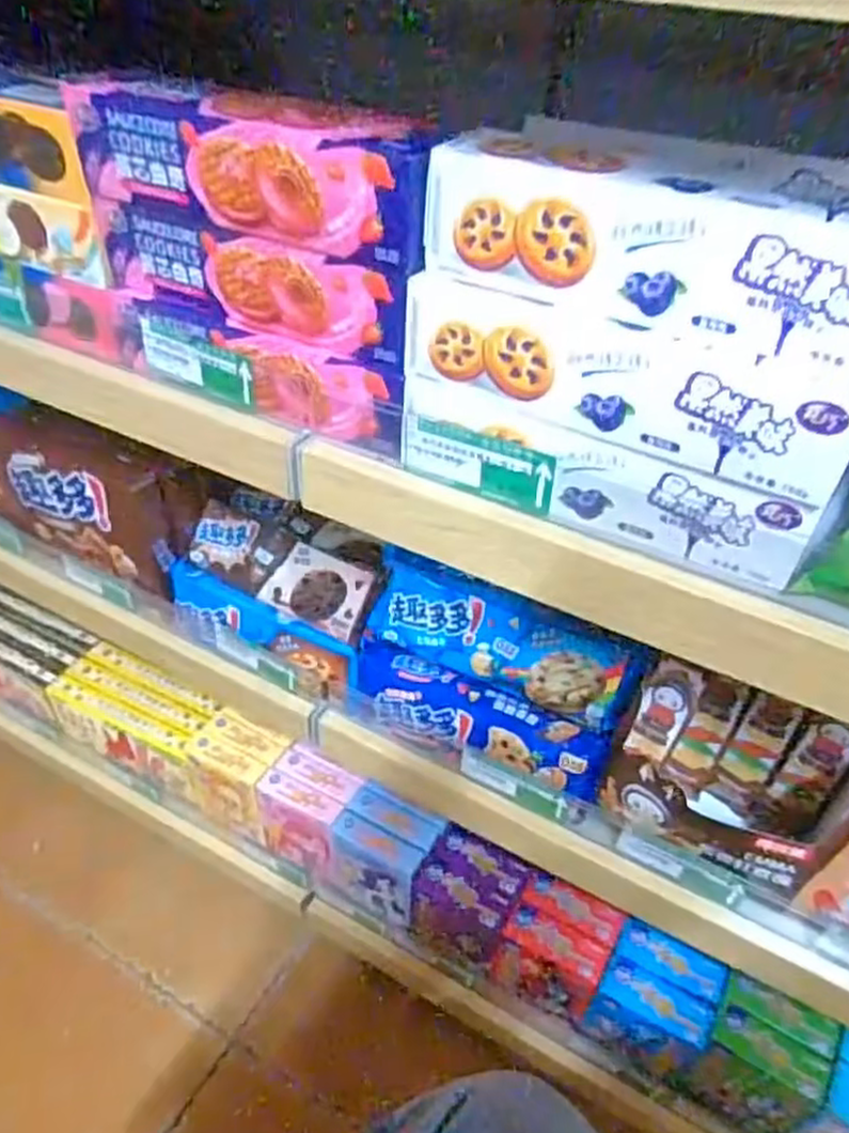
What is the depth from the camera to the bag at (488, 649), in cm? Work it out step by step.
Opposite edges: (381, 591), (631, 693)
Actual size across the line of sight ≈ 21.7 cm
Apparent size = √((631 − 381)² + (693 − 591)²) = 270 px
Focal length ≈ 780 px
Depth = focal length × actual size / apparent size = 780 × 21.7 / 270 = 62.7 cm
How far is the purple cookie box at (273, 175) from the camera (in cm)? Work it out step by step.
Opposite edges: (78, 144), (424, 198)
Actual size across the line of sight ≈ 19.3 cm
Apparent size = √((424 − 78)² + (198 − 144)²) = 350 px
Depth = focal length × actual size / apparent size = 780 × 19.3 / 350 = 43.0 cm
